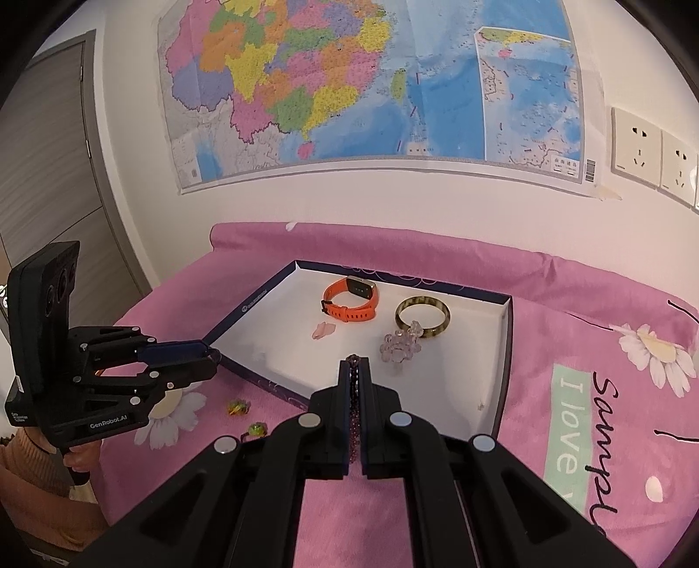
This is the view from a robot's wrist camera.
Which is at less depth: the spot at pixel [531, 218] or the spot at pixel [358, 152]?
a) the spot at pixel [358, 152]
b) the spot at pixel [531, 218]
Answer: b
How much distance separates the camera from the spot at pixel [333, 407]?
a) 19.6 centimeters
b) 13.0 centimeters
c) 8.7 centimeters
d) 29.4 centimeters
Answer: c
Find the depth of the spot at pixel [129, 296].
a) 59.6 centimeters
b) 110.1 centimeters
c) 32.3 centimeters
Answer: b
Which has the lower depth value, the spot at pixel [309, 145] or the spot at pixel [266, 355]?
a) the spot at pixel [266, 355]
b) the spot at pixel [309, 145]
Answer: a
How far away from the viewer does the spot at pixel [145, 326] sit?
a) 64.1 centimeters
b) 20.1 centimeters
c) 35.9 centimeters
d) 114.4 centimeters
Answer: c
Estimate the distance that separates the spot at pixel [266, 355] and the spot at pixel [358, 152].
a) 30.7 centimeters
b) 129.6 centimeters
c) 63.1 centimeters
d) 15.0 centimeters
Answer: a
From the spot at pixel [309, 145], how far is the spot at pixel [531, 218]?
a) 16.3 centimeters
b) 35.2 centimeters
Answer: b
